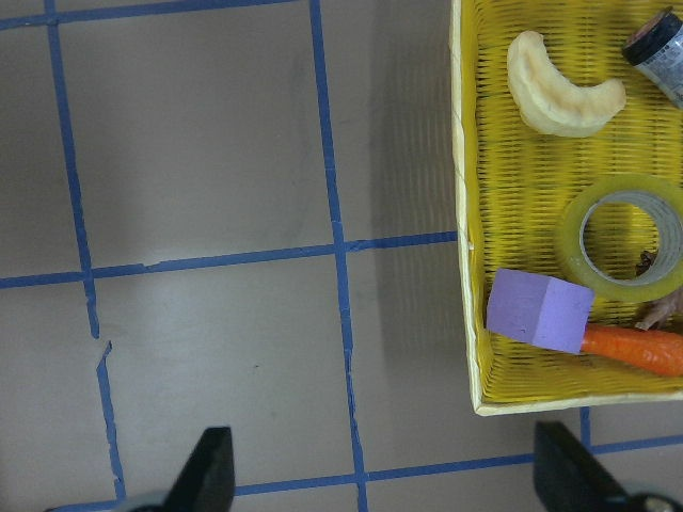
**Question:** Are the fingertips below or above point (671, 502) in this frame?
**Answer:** The fingertips appear above point (671, 502) in the frame.

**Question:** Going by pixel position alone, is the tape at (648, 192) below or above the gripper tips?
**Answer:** The tape at (648, 192) appears above the gripper tips in the image.

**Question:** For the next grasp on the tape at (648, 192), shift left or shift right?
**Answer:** Pretty sure it's right.

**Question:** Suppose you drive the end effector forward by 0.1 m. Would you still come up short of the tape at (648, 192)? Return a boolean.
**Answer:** True

